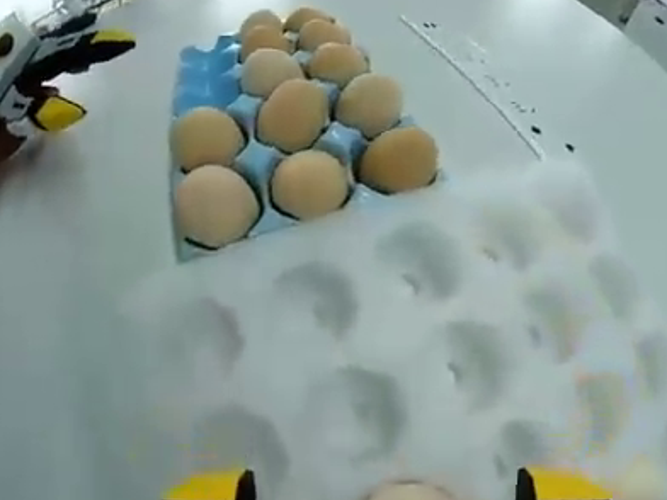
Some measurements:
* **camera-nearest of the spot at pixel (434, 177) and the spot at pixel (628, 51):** The spot at pixel (434, 177)
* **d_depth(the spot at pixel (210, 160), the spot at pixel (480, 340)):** 4.5 cm
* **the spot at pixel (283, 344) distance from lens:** 14.4 cm
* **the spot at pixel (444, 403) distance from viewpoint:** 13.1 cm
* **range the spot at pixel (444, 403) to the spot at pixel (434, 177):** 11.7 cm
